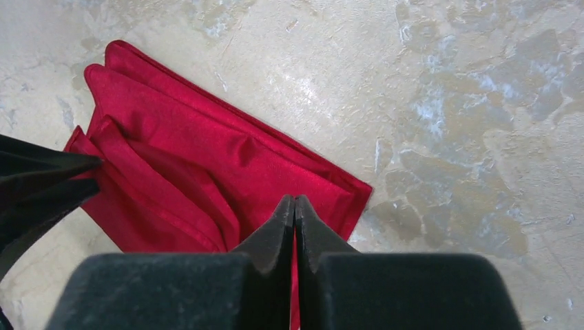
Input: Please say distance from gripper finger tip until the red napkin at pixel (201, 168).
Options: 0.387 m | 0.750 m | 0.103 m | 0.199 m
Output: 0.103 m
